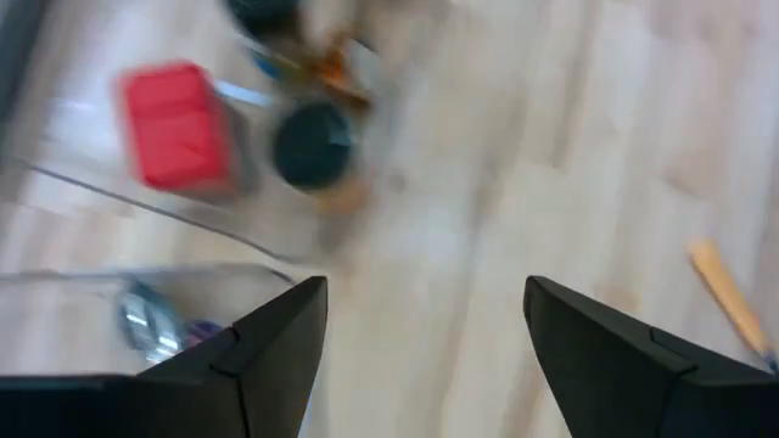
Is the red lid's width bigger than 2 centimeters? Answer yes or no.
yes

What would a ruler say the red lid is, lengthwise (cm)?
6.6 centimeters

